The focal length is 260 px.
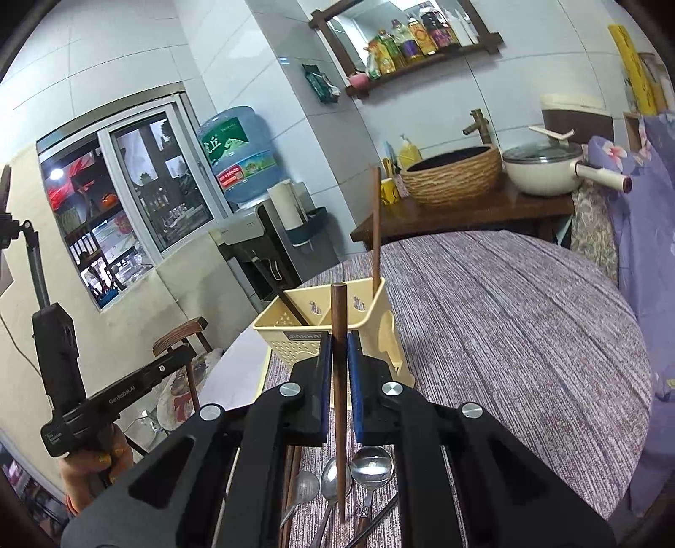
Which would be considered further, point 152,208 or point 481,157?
point 152,208

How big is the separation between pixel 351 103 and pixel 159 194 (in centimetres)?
99.3

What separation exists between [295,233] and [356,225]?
258 mm

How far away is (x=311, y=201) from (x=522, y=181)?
0.804 meters

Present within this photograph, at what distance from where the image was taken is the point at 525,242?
0.431 metres

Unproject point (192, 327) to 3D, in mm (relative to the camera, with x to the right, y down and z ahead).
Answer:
(-510, 192, 791)

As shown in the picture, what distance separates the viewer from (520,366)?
9.34 inches

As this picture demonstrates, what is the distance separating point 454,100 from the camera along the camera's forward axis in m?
0.837

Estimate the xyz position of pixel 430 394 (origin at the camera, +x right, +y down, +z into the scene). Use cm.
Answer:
(11.1, 14.6, 27.2)

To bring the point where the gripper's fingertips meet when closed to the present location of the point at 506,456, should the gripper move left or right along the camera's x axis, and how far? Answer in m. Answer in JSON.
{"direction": "right", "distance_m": 0.043}

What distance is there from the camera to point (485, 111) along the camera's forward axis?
79.0cm

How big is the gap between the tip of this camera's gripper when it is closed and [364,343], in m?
0.085

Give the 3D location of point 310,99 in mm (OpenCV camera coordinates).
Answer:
(-108, -682, 857)

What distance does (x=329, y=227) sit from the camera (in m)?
1.097

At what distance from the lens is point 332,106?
95.0 cm

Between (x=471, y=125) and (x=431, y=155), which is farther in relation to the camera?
(x=431, y=155)

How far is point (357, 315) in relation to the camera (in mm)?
287

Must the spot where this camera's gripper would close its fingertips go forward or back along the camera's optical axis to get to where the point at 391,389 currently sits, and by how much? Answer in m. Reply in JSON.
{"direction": "back", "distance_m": 0.053}

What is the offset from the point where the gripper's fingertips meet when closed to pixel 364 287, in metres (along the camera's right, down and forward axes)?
(0.026, -0.021, 0.136)

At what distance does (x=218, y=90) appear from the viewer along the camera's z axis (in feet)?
3.102

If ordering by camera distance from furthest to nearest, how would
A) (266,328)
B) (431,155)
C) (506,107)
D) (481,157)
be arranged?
(431,155) > (506,107) > (481,157) > (266,328)

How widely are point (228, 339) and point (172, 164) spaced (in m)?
0.867

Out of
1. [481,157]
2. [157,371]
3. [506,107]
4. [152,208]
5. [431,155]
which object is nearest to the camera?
[157,371]

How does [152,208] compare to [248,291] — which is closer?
[152,208]

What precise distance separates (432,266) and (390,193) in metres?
0.669

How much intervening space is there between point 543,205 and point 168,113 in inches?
59.70

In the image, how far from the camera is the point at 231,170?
86.5 centimetres
